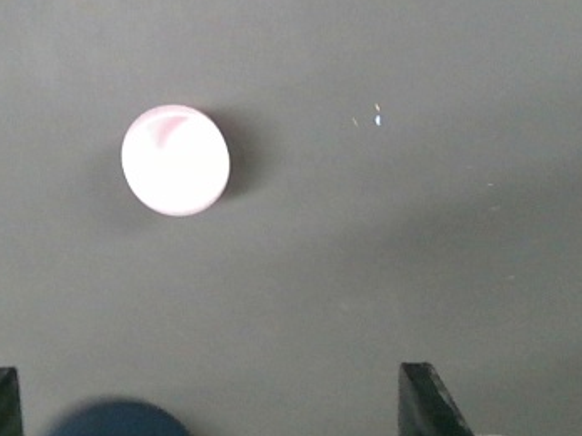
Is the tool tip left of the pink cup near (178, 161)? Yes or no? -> No.
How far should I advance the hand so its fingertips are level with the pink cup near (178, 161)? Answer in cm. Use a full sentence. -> In the pointing direction, the distance still to close between the jaws and the pink cup near (178, 161) is 34.3 cm.
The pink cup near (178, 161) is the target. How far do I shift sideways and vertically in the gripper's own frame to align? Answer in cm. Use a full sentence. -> The in-plane displacement from the gripper axis to the pink cup near (178, 161) amounts to 4.8 cm to the left and 3.3 cm up.
